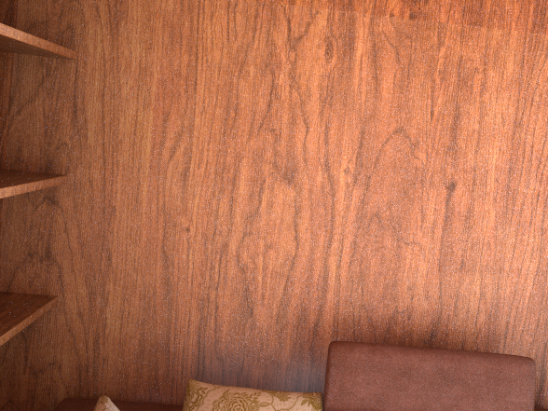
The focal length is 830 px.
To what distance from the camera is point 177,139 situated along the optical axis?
2.60 meters

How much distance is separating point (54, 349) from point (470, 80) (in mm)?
1555

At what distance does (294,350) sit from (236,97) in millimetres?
824

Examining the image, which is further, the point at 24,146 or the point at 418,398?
the point at 24,146

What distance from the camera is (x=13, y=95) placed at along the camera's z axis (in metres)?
2.60

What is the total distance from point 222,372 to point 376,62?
110 centimetres

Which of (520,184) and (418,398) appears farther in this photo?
(520,184)

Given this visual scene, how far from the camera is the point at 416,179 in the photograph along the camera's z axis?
260 cm

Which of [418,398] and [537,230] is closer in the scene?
[418,398]

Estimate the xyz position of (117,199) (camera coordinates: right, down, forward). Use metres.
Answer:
(-0.48, -0.02, 2.62)

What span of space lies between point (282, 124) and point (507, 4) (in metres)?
0.81

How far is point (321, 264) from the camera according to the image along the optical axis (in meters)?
2.63

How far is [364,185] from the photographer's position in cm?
261

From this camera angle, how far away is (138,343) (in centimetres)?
266

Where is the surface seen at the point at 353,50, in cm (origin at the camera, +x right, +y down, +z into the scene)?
(25, -48, 257)

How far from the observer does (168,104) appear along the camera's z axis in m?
2.59

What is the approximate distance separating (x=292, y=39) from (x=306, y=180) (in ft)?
1.45

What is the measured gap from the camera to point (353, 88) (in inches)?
102

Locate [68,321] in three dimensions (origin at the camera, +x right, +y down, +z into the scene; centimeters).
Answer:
(-64, 36, 266)

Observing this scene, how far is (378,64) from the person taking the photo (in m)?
2.57

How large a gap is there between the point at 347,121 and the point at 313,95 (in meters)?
0.13
